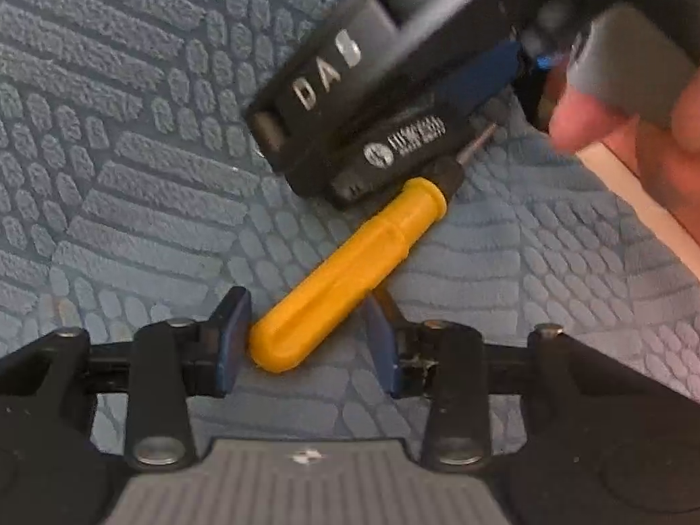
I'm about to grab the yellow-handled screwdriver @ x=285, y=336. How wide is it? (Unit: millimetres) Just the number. 18
